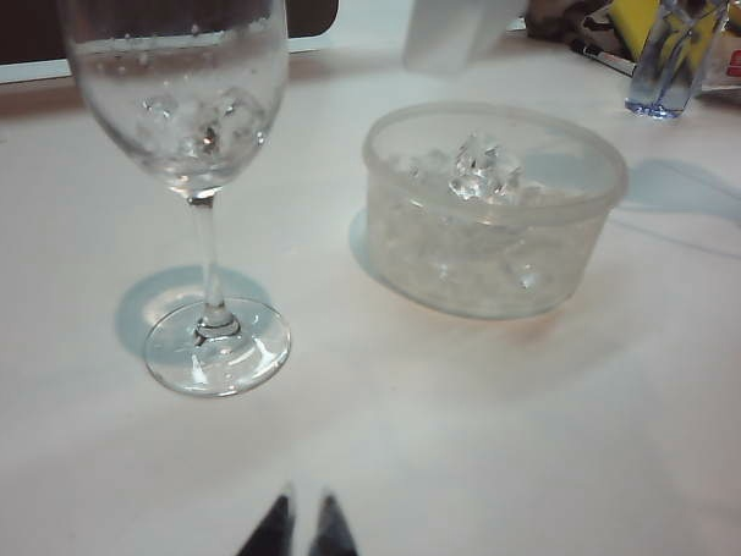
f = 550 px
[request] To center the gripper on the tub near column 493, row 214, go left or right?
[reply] right
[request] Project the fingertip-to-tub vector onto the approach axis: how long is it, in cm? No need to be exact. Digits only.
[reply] 20
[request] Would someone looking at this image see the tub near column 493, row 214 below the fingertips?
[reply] no
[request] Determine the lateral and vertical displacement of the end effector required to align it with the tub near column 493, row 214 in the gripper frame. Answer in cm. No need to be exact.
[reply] right by 7, down by 2
